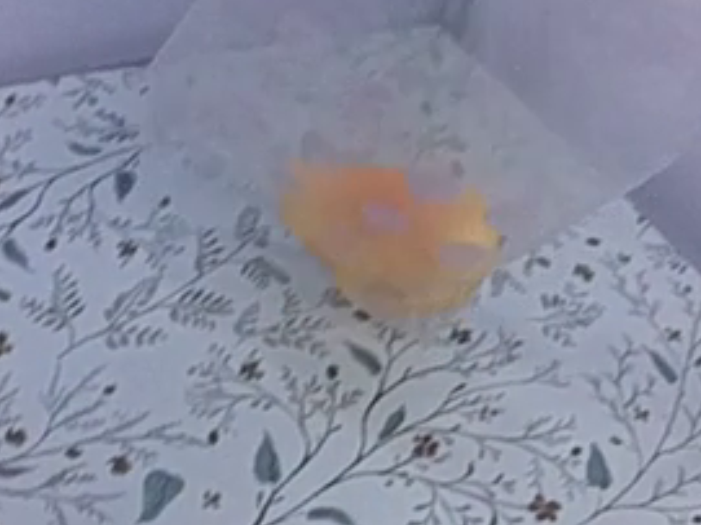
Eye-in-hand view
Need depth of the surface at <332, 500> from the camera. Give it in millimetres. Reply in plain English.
I'd estimate 444 mm.

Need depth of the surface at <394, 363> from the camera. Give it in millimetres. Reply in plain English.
I'd estimate 520 mm.

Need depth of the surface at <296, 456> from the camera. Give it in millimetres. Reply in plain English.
I'd estimate 459 mm.

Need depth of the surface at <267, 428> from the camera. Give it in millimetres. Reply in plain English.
I'd estimate 467 mm.

